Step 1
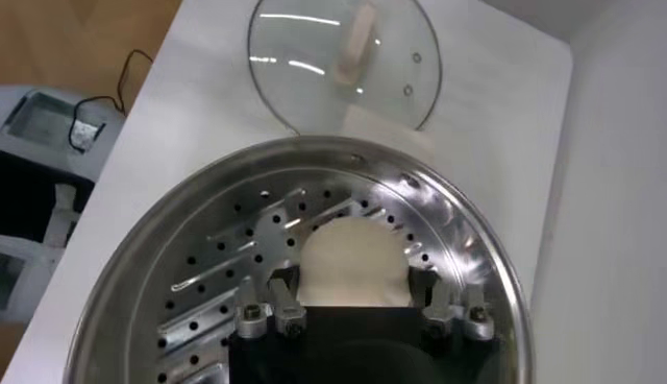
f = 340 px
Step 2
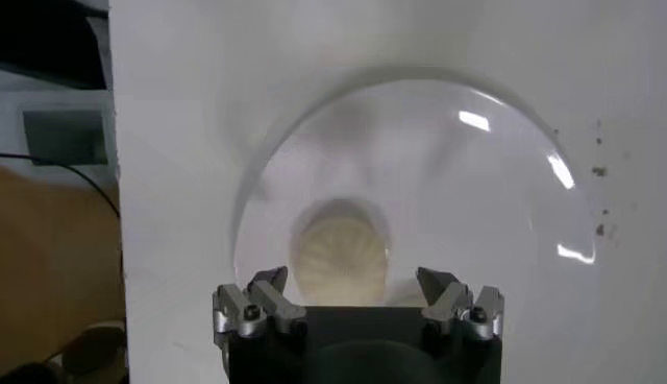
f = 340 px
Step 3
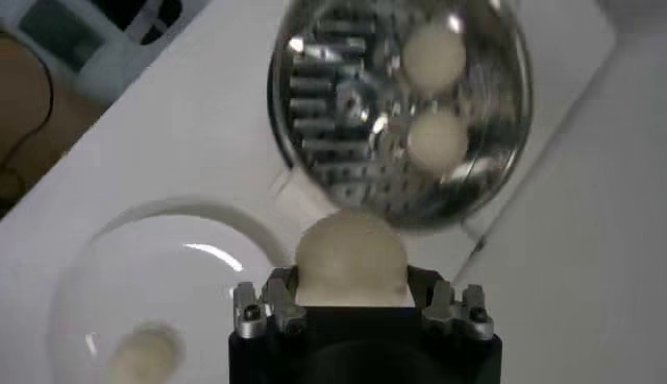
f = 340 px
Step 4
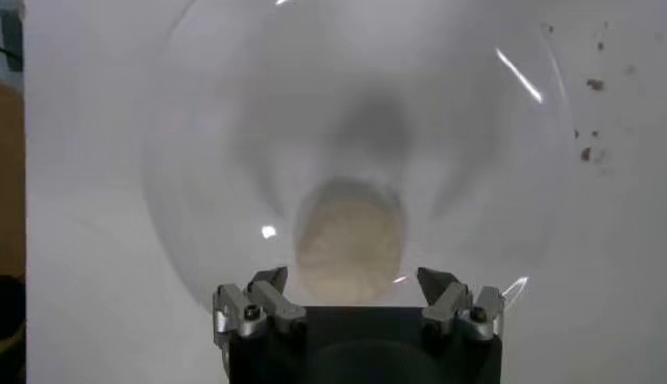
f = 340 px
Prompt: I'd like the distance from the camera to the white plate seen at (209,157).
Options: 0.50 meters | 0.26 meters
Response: 0.26 meters

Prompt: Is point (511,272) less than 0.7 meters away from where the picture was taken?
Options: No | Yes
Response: Yes

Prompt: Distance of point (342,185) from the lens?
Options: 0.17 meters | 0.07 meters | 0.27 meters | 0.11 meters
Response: 0.27 meters

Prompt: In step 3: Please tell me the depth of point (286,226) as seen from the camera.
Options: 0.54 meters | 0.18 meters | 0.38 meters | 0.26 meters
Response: 0.54 meters

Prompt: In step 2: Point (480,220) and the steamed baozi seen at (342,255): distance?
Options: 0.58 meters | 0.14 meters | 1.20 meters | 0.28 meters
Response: 0.14 meters

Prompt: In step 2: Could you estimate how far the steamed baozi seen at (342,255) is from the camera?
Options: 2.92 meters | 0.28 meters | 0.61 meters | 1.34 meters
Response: 0.28 meters

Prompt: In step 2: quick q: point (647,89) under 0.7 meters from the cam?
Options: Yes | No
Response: Yes

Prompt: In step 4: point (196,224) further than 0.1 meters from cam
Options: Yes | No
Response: Yes

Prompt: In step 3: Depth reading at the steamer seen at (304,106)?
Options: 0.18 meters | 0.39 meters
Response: 0.39 meters

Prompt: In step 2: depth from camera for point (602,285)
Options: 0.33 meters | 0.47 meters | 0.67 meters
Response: 0.33 meters

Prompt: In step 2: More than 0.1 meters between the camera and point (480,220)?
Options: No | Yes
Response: Yes

